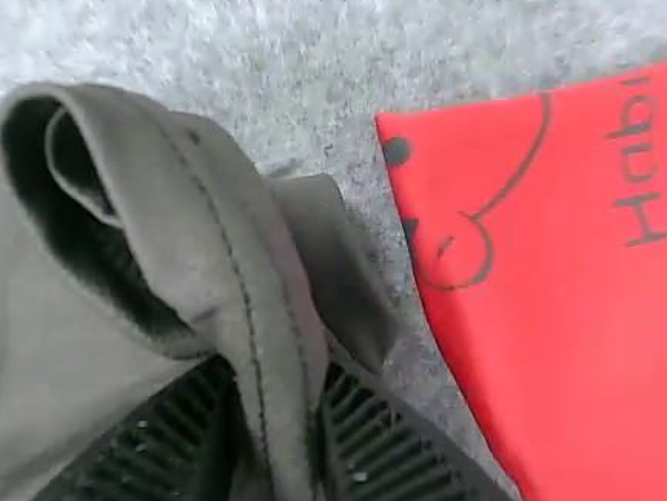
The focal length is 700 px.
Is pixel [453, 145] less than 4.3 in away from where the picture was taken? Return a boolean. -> False
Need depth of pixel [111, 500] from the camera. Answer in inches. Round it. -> 3 in.
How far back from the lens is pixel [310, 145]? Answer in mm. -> 224 mm.
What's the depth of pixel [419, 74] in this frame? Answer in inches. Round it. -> 9 in.
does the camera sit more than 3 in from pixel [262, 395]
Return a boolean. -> True
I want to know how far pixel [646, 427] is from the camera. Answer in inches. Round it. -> 8 in.
